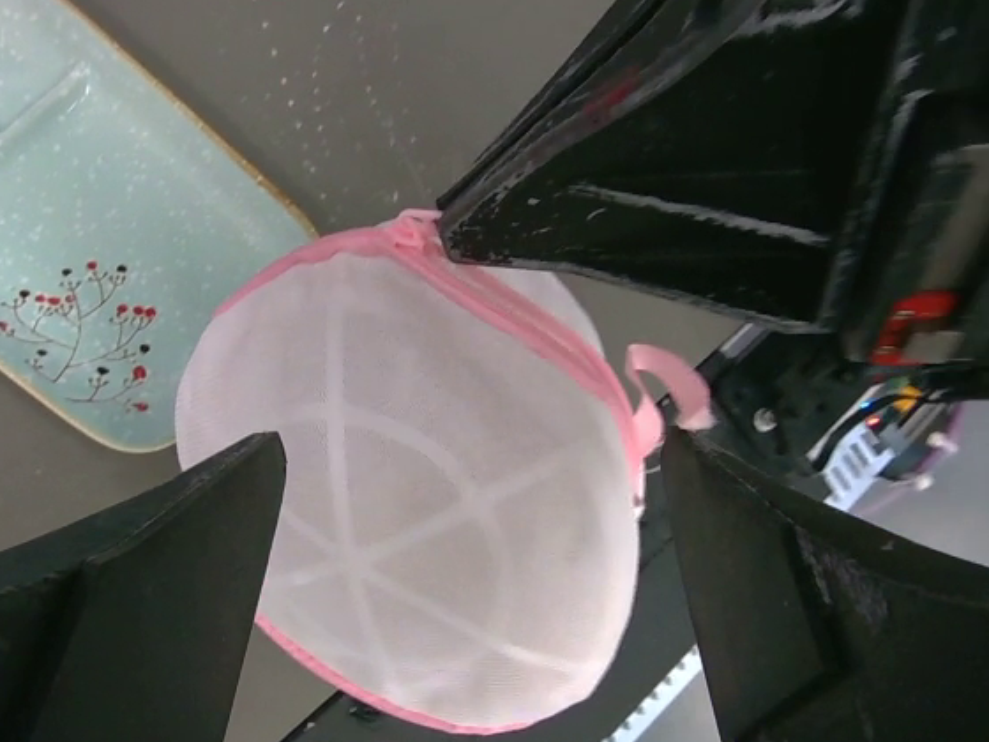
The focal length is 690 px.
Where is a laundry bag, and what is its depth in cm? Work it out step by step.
Location: (452, 562)
Opposite edges: (194, 351), (634, 580)
Size in the image = sqrt((634 - 194)^2 + (580 - 351)^2) = 496 px
Real size: about 13.8 cm
Distance from the camera = focal length * real size / size in the image = 690 * 13.8 / 496 = 19.2 cm
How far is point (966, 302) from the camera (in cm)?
10.3
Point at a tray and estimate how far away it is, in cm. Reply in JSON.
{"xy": [76, 225], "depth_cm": 30.9}
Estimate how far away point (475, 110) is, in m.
0.378
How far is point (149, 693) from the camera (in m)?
0.090
